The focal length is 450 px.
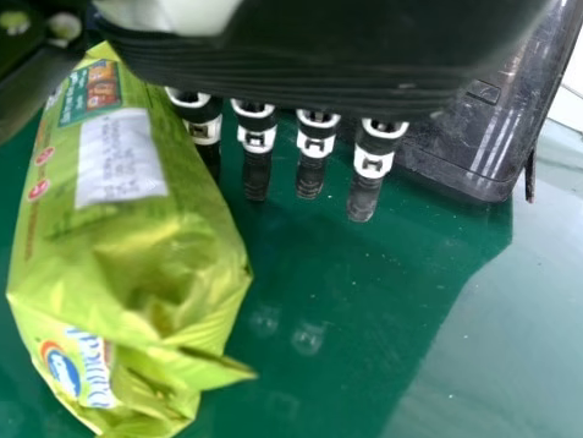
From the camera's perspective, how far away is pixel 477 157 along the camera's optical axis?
223 millimetres

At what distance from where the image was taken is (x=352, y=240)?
190 millimetres

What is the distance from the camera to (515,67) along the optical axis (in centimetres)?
19.6

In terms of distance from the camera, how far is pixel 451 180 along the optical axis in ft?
0.770

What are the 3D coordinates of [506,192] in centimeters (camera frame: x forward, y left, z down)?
(22.8, -11.5, -1.4)

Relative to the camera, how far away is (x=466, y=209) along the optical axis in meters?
0.245

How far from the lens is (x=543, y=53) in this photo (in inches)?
7.36

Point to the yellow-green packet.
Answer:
(136, 239)

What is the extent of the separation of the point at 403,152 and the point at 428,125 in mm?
21

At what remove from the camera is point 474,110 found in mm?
213

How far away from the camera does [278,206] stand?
20.1 cm

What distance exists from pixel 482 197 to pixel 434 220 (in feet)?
0.108

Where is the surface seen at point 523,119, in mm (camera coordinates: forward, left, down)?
(205, -114, -49)
